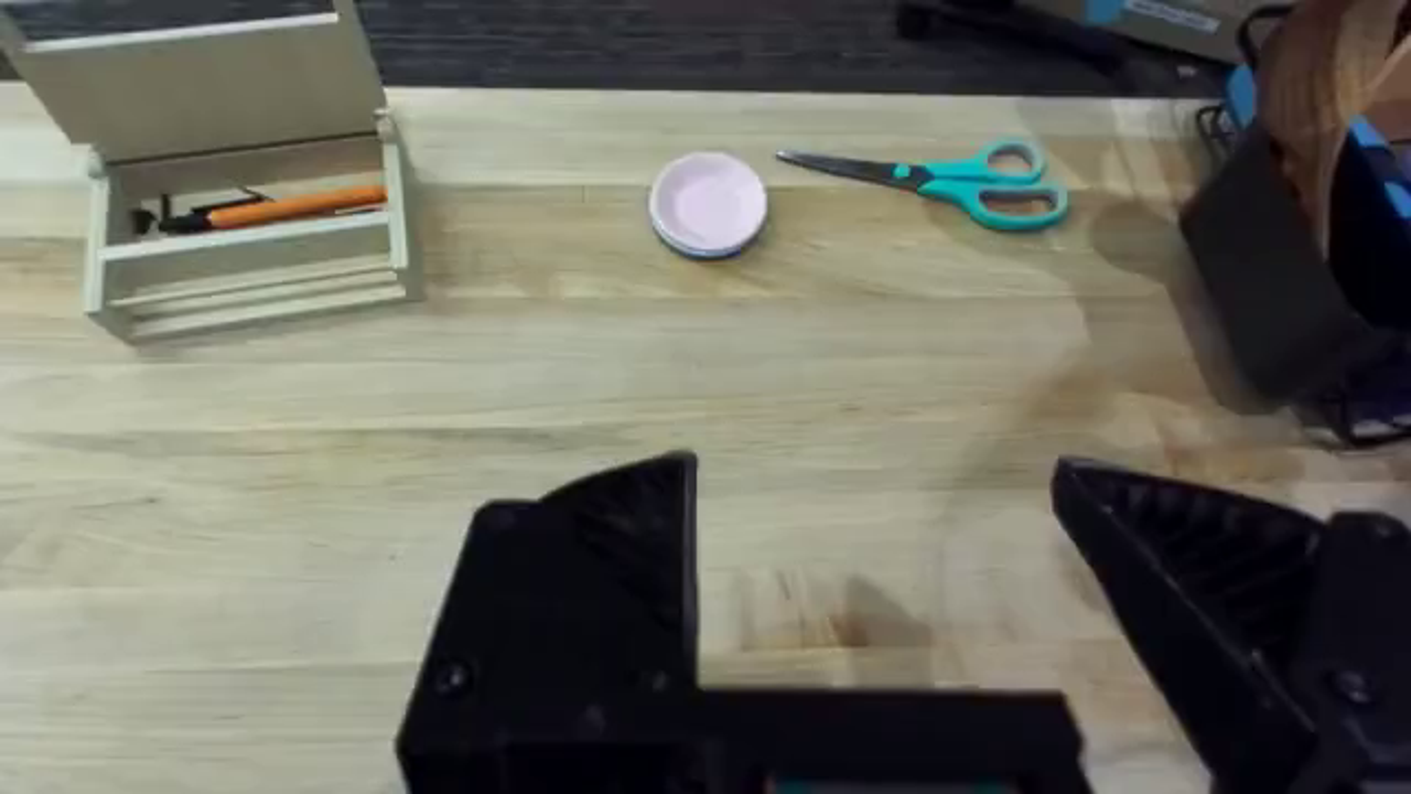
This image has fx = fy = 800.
1. In the actual world, the table at (x=662, y=376) is how far from the beige tiered box at (x=232, y=186)?
0.320 m
2. open gripper how much for the small round pink dish at (x=711, y=204)?
0.083 m
3. Find the depth of the beige tiered box at (x=232, y=186).
0.543 m
